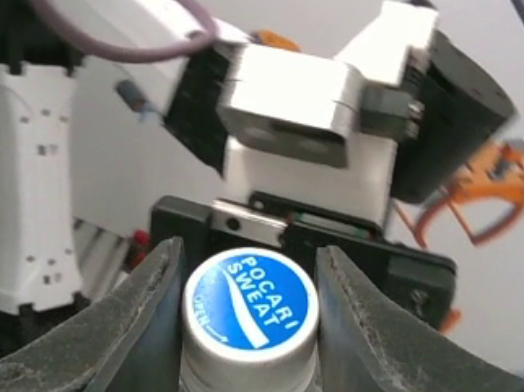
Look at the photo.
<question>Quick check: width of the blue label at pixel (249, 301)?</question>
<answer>about 2.3cm</answer>
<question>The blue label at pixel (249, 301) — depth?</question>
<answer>about 12.8cm</answer>
